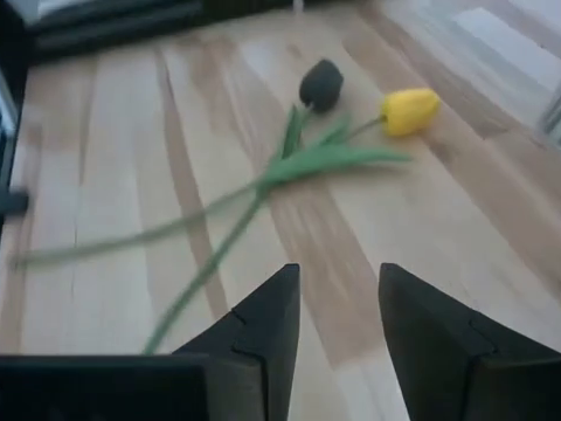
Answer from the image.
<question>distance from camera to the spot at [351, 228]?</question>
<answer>It's roughly 25.1 cm from the lens.</answer>
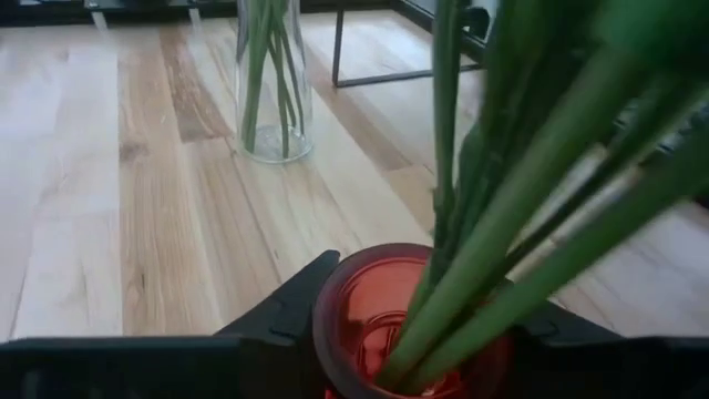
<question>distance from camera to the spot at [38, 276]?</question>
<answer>It's roughly 18.6 cm from the lens.</answer>
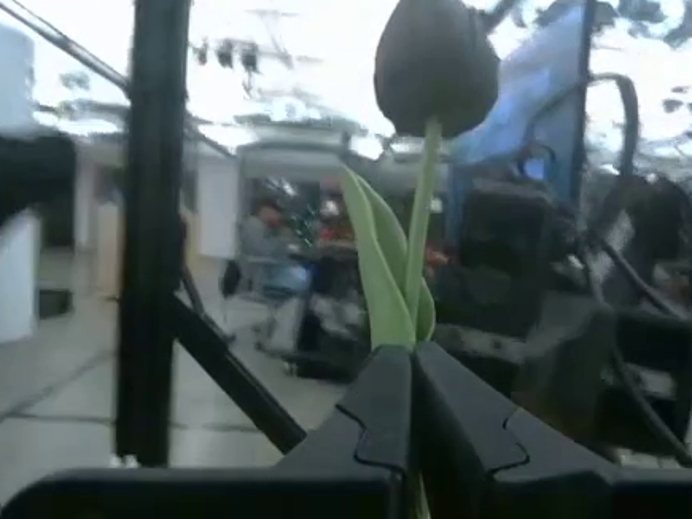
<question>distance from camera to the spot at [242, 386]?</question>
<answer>It's roughly 39.9 cm from the lens.</answer>
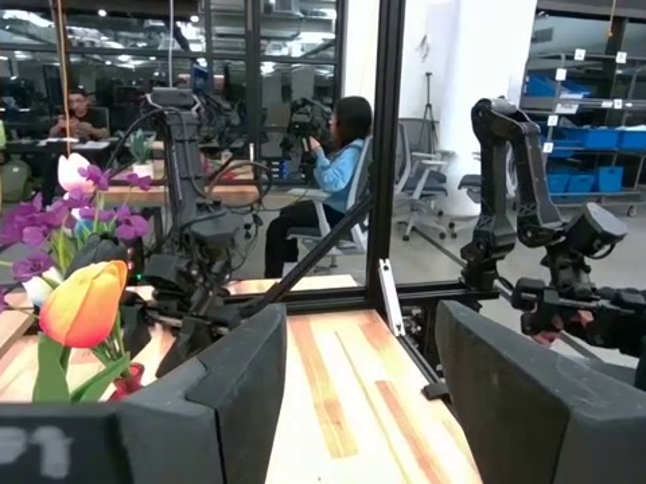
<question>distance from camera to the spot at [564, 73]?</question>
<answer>It's roughly 444.3 cm from the lens.</answer>
